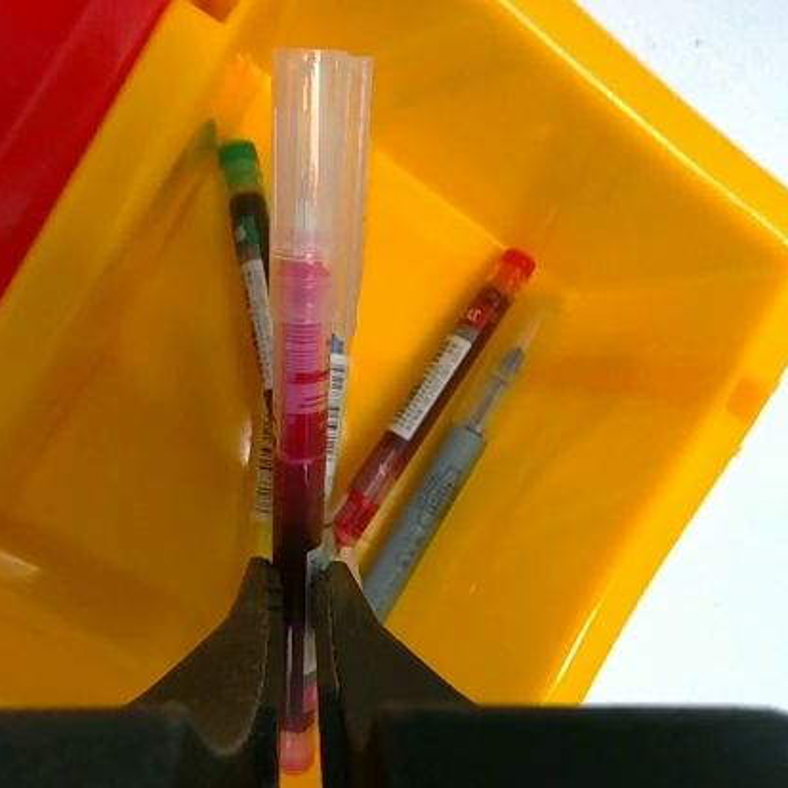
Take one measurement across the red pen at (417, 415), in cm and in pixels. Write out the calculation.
Physical size: about 8.7 cm
Opposite edges: (336, 540), (523, 252)
Size in pixels = sqrt((523 - 336)^2 + (540 - 252)^2) = 343 px
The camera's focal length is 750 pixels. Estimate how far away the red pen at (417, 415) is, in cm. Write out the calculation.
Distance from the camera = focal length * physical size / size in pixels = 750 * 8.7 / 343 = 19.0 cm
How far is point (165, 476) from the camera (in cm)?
18.7
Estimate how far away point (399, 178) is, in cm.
18.7
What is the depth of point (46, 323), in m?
0.11
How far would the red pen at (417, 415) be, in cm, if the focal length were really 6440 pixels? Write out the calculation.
Distance from the camera = focal length * physical size / size in pixels = 6440 * 8.7 / 343 = 163.3 cm
